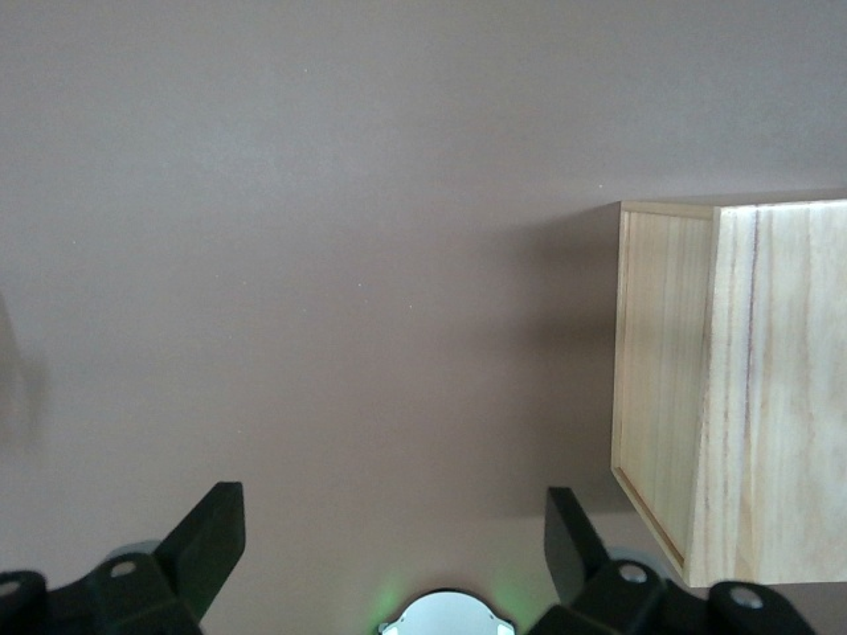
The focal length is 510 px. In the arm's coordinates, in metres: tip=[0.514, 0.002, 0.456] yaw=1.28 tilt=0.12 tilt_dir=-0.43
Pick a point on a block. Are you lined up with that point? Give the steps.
Block: pixel (731, 416)
Spot straight below the gripper: (425, 295)
Offset right in the picture ≈ 0.258 m
Offset up in the picture ≈ -0.074 m
Picture right, in the arm's axes = (cos(yaw), sin(yaw)) = (cos(1.28), sin(1.28)) = (0.287, 0.958)
Picture up, in the arm's axes = (-sin(yaw), cos(yaw)) = (-0.958, 0.287)
Move = offset right * picture right + offset up * picture up = 0.258 * (0.287, 0.958) + (-0.074) * (-0.958, 0.287) = (0.145, 0.226) m
Target = tip + move = (0.514, 0.002) + (0.145, 0.226) = (0.659, 0.228) m
Length of the move = sqrt(0.145^2 + 0.226^2) = 0.269 m
Lined up (within 0.02 m)? 0.269 >= 0.02, so no
